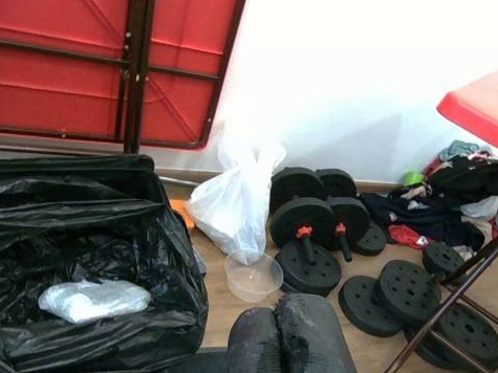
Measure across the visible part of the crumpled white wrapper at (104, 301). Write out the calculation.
Physical size ≈ 21.4 cm
Opposite edges: (38, 304), (150, 299)
Apparent size = √((150 - 38)² + (304 - 299)²) = 112 px
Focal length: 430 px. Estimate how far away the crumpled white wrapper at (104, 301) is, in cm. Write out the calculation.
Distance from the camera = focal length × physical size / apparent size = 430 × 21.4 / 112 = 82.2 cm
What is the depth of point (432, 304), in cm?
130.7
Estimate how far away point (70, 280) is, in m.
0.934
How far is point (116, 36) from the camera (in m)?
1.002
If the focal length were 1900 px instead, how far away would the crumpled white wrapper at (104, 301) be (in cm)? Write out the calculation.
Distance from the camera = focal length × physical size / apparent size = 1900 × 21.4 / 112 = 363.0 cm
